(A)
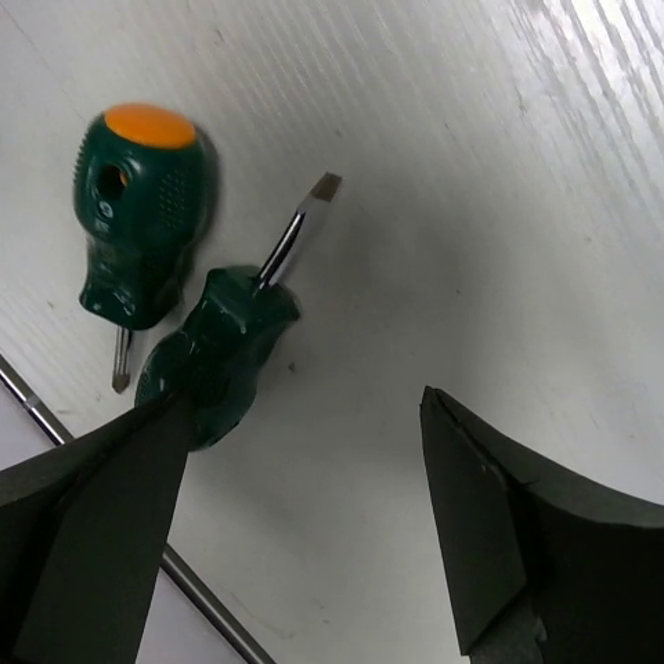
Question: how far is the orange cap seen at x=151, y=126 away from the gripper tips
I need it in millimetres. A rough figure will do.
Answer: 80 mm.

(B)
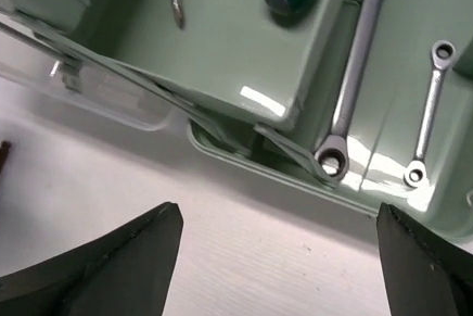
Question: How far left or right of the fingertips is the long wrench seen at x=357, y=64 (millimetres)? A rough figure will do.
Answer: Right: 61 mm.

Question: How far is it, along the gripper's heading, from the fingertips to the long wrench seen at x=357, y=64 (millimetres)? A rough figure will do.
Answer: 240 mm.

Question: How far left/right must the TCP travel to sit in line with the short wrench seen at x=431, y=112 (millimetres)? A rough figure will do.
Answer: Right: 128 mm.

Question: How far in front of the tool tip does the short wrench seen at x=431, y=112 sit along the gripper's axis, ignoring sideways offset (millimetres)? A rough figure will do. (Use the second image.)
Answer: 202 mm.

